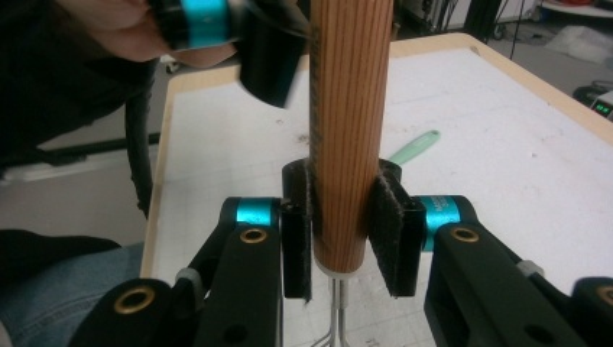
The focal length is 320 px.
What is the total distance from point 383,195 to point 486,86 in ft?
1.541

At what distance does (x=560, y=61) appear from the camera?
1824mm

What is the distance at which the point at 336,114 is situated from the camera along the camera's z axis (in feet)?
0.250

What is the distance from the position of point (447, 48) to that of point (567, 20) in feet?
7.643

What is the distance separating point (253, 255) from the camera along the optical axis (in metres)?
0.060

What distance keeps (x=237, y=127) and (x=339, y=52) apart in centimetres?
35.7

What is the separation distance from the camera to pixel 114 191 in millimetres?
1217

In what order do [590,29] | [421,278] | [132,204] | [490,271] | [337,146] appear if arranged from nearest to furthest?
[490,271] → [337,146] → [421,278] → [132,204] → [590,29]

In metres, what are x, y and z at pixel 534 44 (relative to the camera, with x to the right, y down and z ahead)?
(1.454, -0.824, 1.998)

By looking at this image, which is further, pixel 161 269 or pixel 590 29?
pixel 590 29

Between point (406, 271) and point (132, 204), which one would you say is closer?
point (406, 271)

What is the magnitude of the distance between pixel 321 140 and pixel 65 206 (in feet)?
4.722

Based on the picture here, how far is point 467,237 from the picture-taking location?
6.6 centimetres

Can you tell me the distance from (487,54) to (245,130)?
47.2 centimetres

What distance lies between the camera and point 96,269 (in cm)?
33.3

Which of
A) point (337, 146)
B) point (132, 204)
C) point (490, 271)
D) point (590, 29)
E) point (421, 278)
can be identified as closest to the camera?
point (490, 271)

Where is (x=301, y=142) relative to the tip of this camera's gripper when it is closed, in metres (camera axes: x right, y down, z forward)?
(-0.016, -0.044, 0.274)

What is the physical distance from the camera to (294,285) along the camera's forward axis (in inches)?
3.15

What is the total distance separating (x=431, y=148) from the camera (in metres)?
0.368

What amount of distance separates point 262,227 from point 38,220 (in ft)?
4.773

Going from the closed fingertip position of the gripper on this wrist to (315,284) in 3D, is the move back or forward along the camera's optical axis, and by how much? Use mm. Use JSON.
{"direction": "forward", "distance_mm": 144}

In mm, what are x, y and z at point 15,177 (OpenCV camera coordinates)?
(-1227, 19, 1312)

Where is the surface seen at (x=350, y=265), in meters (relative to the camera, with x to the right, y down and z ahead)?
(0.013, 0.028, 0.095)

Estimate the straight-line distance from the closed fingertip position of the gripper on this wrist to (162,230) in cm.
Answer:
24.6

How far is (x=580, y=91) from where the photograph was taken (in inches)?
62.34

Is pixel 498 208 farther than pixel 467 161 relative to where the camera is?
No

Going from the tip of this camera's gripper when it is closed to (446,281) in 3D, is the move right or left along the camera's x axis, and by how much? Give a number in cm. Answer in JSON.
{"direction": "right", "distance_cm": 2.0}
